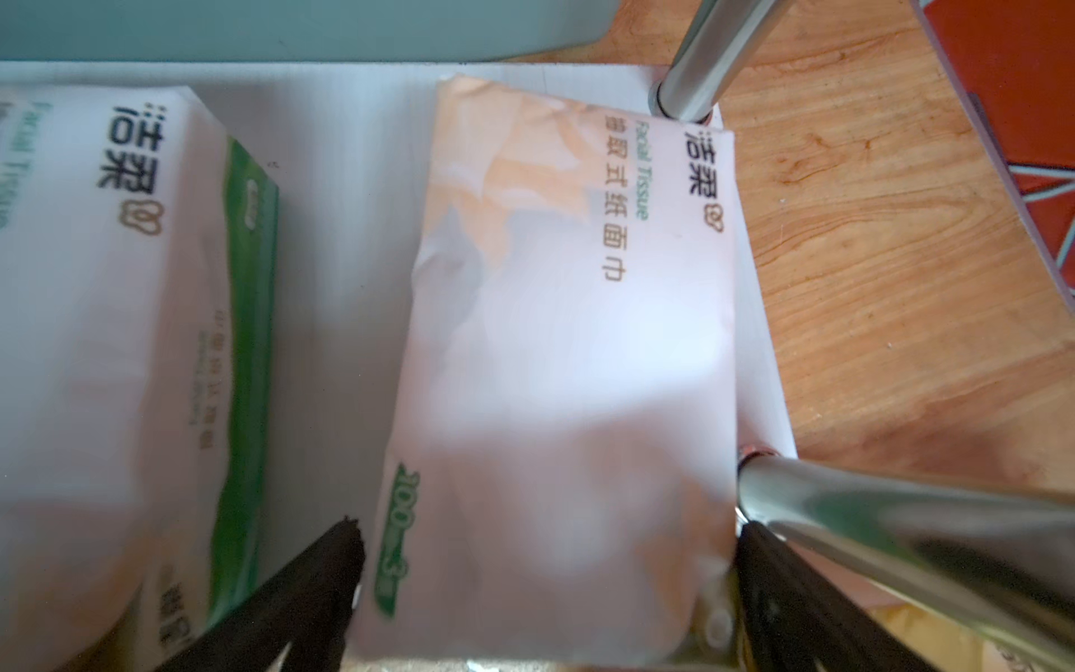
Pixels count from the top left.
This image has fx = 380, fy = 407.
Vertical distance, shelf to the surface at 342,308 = 0mm
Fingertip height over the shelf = 36mm
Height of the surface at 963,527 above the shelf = 66mm
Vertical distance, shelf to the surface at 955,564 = 64mm
